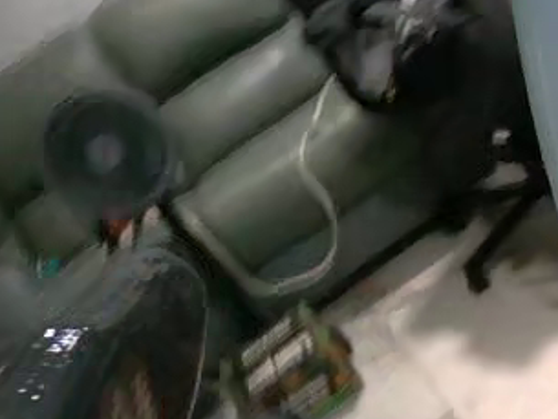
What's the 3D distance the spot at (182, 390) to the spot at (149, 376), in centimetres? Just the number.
1.1
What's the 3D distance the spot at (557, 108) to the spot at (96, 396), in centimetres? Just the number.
6.2
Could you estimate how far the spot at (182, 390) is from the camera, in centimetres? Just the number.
8.9
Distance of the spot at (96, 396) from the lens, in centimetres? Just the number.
6.8
